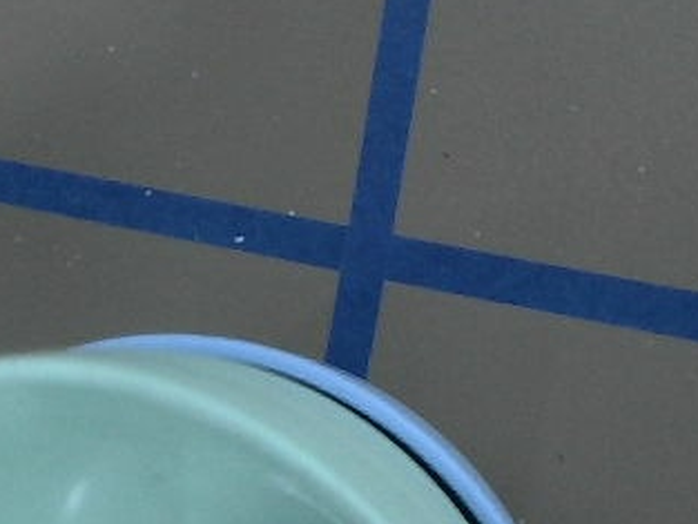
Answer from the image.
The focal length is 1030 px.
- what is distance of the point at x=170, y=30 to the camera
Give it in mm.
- The point at x=170, y=30 sits about 234 mm away.
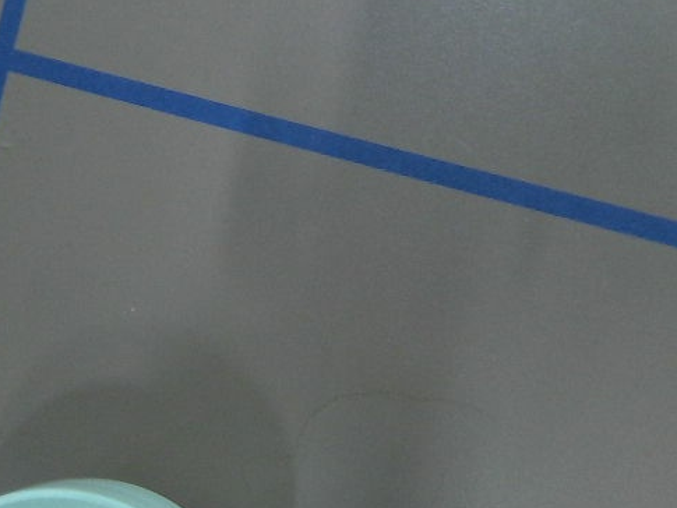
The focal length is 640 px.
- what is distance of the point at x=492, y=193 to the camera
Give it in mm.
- The point at x=492, y=193 sits about 256 mm away.
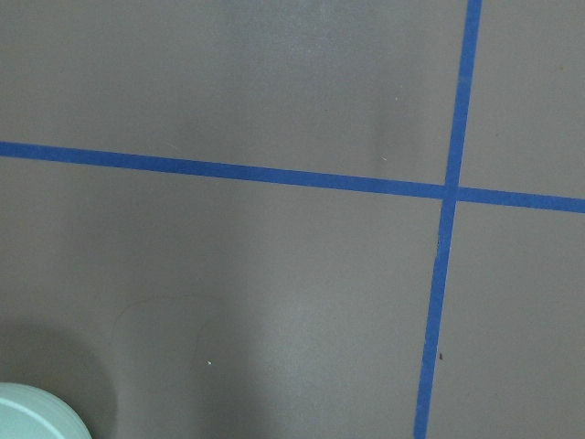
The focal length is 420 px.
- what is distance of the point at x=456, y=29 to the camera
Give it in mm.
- The point at x=456, y=29 sits about 297 mm away.
